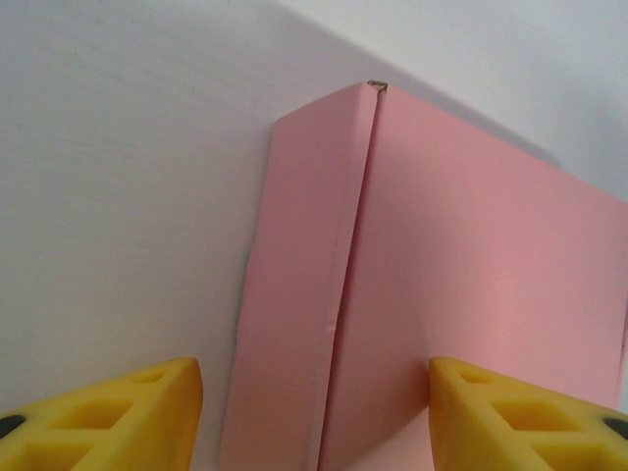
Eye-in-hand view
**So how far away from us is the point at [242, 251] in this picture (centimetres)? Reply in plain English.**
The point at [242, 251] has a depth from the camera of 10.6 cm.

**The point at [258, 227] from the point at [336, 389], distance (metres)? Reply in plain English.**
A string stretched from the point at [258, 227] to the point at [336, 389] would measure 0.045 m.

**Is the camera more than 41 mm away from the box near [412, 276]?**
Yes

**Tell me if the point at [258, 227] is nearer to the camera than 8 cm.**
No

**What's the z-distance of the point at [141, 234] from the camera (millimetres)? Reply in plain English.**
The estimated depth of the point at [141, 234] from the camera is 91 mm.

